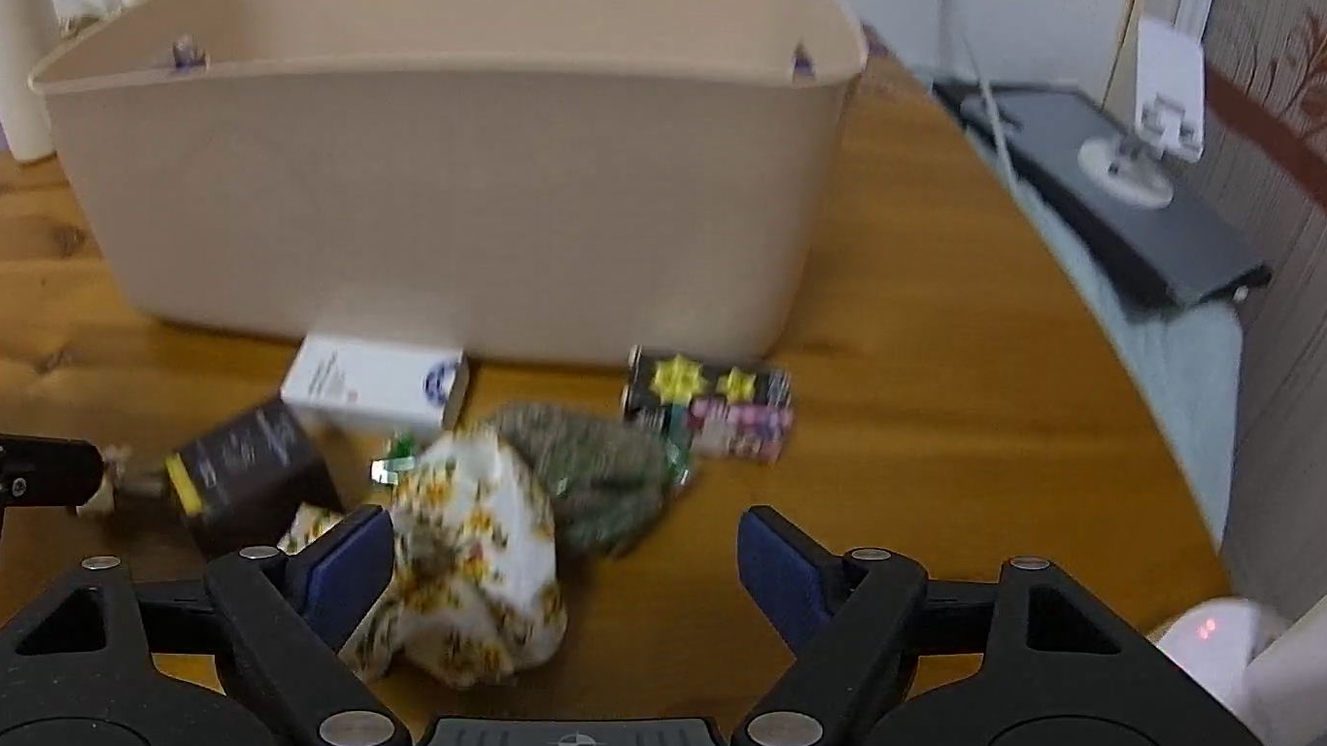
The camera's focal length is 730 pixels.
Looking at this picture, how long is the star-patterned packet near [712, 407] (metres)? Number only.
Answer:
0.052
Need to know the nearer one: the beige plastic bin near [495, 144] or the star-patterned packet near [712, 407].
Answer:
beige plastic bin
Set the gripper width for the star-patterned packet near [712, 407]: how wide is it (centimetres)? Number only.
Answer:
3.0
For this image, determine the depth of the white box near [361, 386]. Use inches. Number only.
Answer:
9.2
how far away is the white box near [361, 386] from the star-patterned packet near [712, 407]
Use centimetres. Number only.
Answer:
11.3
